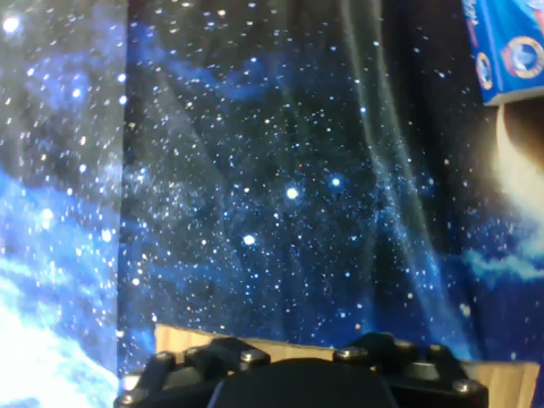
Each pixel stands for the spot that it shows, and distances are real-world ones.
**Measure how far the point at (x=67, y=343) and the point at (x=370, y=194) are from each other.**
Around 27.7cm.

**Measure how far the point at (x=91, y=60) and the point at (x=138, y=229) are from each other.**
Around 14.4cm.

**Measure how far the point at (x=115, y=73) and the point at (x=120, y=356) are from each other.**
Around 23.3cm.

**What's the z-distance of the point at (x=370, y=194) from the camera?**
It's about 41.7cm away.

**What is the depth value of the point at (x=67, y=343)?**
Around 43.7cm.

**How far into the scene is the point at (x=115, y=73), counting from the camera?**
Looks like 43.2cm.

